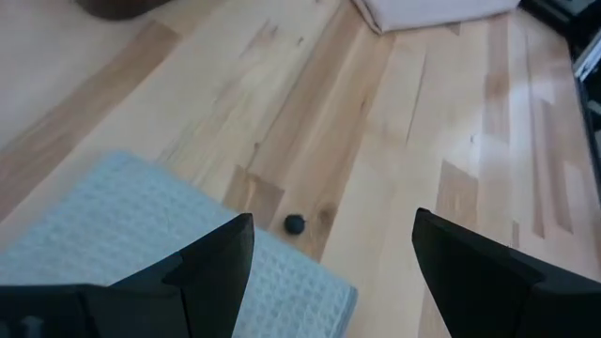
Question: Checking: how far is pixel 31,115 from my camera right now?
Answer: 7.3 in

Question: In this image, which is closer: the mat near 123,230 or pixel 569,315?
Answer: Pixel 569,315

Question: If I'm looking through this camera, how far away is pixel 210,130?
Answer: 8.9 in

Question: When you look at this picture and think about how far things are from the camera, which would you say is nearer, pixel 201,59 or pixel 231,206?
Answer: Pixel 231,206

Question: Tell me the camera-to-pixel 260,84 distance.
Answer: 10.3 in

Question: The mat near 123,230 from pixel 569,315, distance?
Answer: 7.3 in

